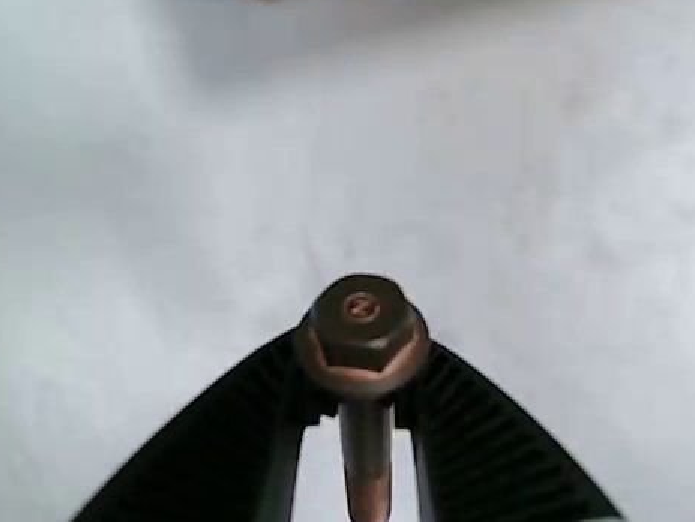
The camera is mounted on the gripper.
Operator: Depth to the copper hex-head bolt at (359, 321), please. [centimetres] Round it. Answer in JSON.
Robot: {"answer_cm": 11}
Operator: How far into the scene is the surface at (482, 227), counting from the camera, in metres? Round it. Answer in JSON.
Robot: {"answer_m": 0.22}
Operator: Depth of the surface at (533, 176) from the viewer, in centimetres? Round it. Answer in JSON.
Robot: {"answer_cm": 21}
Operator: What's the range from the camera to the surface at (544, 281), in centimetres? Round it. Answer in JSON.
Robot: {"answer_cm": 22}
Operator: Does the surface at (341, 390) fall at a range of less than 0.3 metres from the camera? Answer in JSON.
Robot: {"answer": true}
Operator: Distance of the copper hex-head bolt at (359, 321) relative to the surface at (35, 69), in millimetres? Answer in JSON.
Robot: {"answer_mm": 157}
